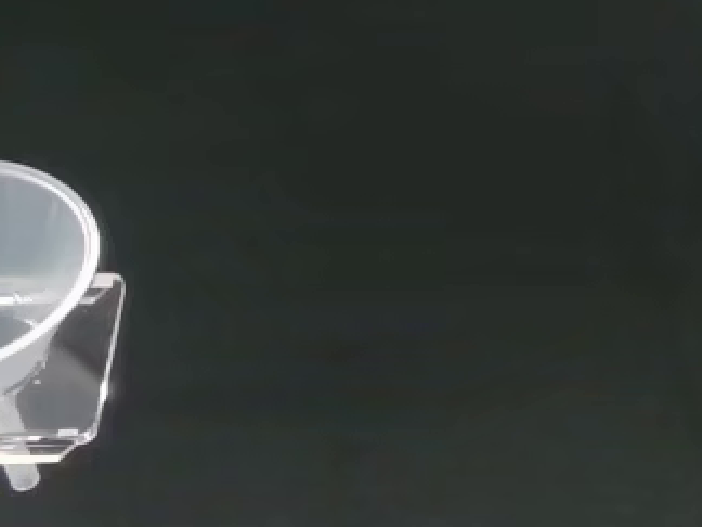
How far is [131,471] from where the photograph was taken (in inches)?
24.38

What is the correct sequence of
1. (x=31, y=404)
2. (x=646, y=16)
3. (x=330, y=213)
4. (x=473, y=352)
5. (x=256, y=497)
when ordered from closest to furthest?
(x=31, y=404) < (x=256, y=497) < (x=473, y=352) < (x=330, y=213) < (x=646, y=16)

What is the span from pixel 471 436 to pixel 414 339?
74mm

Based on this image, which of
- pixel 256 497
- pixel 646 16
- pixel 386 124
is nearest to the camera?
pixel 256 497

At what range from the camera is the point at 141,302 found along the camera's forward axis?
711 millimetres

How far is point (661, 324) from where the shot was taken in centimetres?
67.8

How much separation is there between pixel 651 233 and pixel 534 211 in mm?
68

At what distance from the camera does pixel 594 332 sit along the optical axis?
675 millimetres

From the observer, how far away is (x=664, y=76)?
0.858 metres

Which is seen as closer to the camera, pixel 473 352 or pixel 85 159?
pixel 473 352

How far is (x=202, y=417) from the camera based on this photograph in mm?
644

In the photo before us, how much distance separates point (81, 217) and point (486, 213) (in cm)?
38.7

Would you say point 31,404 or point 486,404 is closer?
point 31,404

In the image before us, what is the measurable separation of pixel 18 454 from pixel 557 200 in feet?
1.417

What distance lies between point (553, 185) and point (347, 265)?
13.8 centimetres

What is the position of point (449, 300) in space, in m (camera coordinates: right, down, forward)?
(0.052, 0.020, 0.701)

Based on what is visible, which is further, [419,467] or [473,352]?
[473,352]

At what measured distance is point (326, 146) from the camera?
813mm

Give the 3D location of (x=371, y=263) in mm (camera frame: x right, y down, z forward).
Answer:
(11, 0, 727)

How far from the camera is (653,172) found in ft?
2.559

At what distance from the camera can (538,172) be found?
30.90 inches

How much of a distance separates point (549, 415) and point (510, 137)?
9.30 inches

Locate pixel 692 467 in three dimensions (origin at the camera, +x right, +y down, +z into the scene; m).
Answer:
(0.158, 0.095, 0.603)
